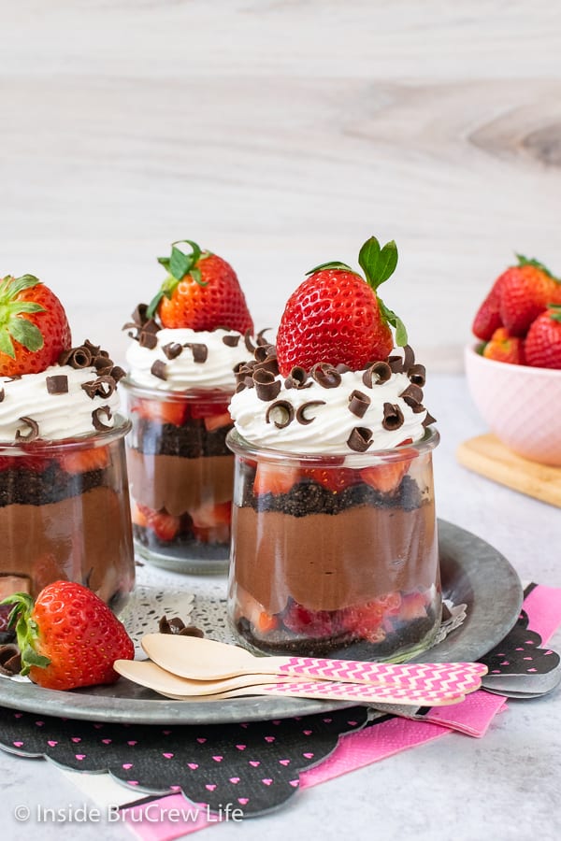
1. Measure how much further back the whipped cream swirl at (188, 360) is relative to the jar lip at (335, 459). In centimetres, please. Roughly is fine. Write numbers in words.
Twelve centimetres.
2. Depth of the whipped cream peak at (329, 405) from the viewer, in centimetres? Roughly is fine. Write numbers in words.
Fifty-four centimetres.
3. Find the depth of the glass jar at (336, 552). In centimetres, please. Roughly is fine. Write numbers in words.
Fifty-four centimetres.
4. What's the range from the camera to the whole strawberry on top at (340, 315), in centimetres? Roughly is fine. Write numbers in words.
Fifty-five centimetres.
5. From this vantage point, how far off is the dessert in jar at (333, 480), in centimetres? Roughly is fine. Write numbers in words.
Fifty-four centimetres.
